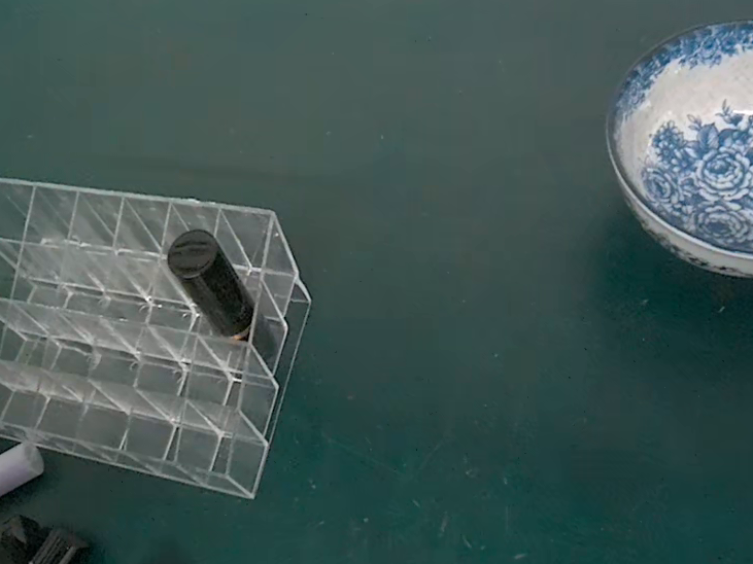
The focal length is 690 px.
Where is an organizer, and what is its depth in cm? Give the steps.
Position in the image: (91, 366)
Endpoints: (100, 460), (161, 196)
Apparent span = sqrt((161 - 100)**2 + (460 - 196)**2) = 271 px
Physical span ~ 14.2 cm
Distance = focal length * physical span / apparent span = 690 * 14.2 / 271 = 36.2 cm
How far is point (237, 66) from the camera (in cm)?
44.5
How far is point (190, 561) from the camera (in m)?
0.306
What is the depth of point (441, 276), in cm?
34.9
